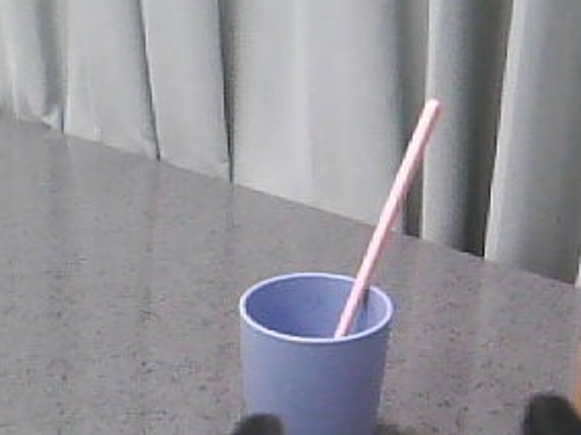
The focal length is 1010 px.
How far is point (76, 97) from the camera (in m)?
1.077
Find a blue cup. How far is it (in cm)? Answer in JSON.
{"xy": [317, 380], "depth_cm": 49.2}
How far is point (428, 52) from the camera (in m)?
0.857
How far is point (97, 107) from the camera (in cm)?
105.3
